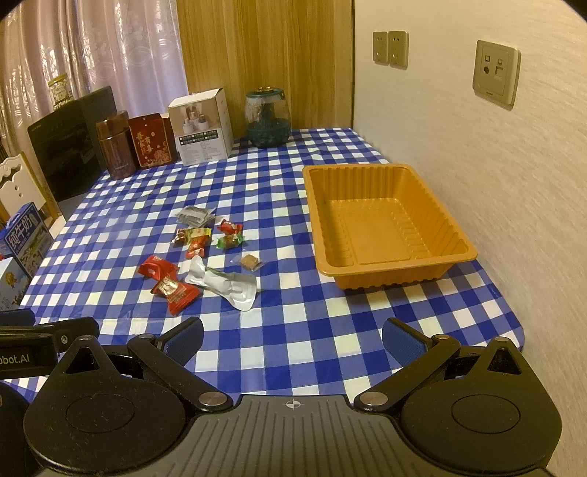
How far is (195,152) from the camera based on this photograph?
693 millimetres

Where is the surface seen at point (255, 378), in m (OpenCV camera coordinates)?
(-0.040, 0.139, 0.282)

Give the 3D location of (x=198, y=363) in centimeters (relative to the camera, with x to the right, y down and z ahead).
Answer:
(-11.3, 13.2, 29.8)

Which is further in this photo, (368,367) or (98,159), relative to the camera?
(98,159)

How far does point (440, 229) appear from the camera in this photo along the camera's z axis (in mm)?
379

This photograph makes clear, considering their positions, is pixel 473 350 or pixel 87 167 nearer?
pixel 473 350

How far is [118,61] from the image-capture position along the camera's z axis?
1116 mm

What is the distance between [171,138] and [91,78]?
1.273 m

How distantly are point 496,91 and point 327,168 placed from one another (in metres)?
0.337

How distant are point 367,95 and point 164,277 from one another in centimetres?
71.8

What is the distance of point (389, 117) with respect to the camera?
605 mm

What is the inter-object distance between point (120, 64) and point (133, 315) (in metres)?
1.697

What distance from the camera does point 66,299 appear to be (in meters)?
0.369

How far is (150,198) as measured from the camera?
59.9 centimetres

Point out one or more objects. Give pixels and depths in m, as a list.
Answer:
- orange tray [455, 235]: 0.345 m

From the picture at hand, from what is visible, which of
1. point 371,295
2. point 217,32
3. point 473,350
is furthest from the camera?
point 217,32

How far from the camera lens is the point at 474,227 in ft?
1.273

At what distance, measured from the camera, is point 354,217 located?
1.592ft
